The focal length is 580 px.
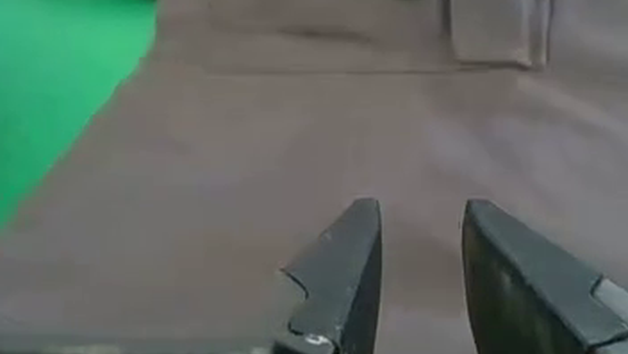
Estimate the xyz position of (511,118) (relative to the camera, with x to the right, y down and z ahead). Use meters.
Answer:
(0.090, -0.026, 0.257)

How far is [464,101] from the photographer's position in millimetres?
274

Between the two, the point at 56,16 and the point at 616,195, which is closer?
the point at 616,195

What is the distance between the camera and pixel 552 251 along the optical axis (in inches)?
3.19

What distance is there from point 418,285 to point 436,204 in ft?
0.13

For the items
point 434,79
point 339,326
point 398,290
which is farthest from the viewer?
point 434,79

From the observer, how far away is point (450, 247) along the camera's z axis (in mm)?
216

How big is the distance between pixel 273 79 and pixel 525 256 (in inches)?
9.79

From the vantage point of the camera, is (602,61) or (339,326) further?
(602,61)

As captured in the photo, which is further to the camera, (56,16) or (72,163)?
(56,16)

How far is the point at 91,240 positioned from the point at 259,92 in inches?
4.40

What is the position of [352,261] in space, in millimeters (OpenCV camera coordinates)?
(5, 11, 79)

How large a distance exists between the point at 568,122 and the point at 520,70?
0.141 feet

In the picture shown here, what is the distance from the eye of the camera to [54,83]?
0.35m

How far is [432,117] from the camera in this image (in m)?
0.27

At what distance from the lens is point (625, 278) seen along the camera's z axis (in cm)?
19.7

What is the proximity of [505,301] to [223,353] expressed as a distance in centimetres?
5.4

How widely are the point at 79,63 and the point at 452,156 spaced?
0.24m

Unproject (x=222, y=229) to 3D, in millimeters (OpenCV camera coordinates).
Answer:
(-38, 21, 246)

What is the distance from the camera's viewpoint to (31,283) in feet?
0.78

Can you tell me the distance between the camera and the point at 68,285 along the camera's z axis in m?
0.23

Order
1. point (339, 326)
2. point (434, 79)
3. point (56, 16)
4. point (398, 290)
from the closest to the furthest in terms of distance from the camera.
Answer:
point (339, 326) < point (398, 290) < point (434, 79) < point (56, 16)

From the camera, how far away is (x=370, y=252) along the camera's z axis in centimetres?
8.3
